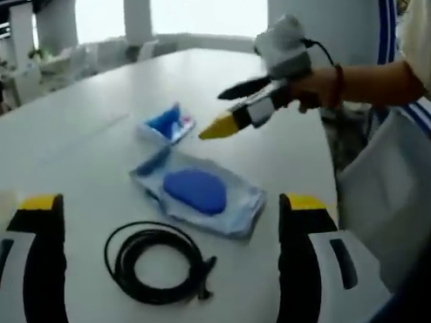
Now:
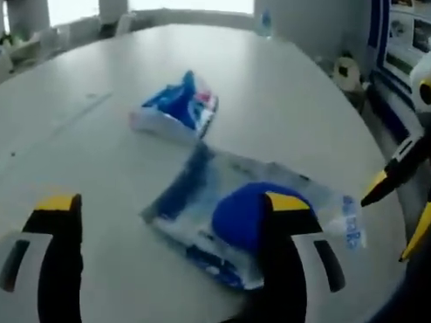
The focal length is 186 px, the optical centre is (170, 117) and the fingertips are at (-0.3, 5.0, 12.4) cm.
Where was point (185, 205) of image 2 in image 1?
[152, 172]
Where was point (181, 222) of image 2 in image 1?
[149, 179]
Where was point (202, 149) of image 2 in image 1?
[167, 148]
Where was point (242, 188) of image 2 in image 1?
[183, 170]
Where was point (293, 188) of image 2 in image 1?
[217, 175]
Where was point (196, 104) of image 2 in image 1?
[177, 124]
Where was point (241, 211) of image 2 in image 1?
[178, 179]
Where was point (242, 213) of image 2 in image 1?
[178, 180]
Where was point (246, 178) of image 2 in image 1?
[188, 165]
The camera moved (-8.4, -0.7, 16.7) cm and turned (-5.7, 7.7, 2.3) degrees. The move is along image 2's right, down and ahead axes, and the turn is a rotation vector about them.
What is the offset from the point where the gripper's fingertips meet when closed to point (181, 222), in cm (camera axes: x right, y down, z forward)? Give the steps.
In image 1: (149, 179)
Lens distortion: too large to triangulate
Estimated depth: about 13.3 cm
Right of the camera: about 0.9 cm
Down from the camera: about 8.5 cm
From the fingertips = (right, down, depth) - fingertips = (0.9, 8.5, 13.3) - (-0.3, 5.0, 12.4) = (1.2, 3.5, 0.9) cm
Is that point where the fingertips would close? no
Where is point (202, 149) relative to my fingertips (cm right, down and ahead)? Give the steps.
In image 1: (167, 148)
Lens distortion: small
With the camera's turn undone = (167, 148) rotated by (5.7, -7.7, -2.3) degrees = (143, 130)
Disparity in x = 143 - 202 = -59 px
Pixels from centre = 143 - 170 = -27 px
Depth = (focal length * move right - pixels from centre * move ahead) / disparity = (186 * (-8.4) - (-27) * 16.7) / (-59) = (-1562.4 - (-450.9)) / (-59) = -1111.5 / (-59) = 18.8 cm
Right of the camera = (x - centre x) * depth / focal length = (202 - 170) * 18.8 / 186 = 3.2 cm
Down from the camera = (y - centre y) * depth / focal length = (149 - 117) * 18.8 / 186 = 3.2 cm
From the fingertips = (right, down, depth) - fingertips = (3.2, 3.2, 18.8) - (-0.3, 5.0, 12.4) = (3.5, -1.8, 6.4) cm
Is that point where the fingertips would close? no
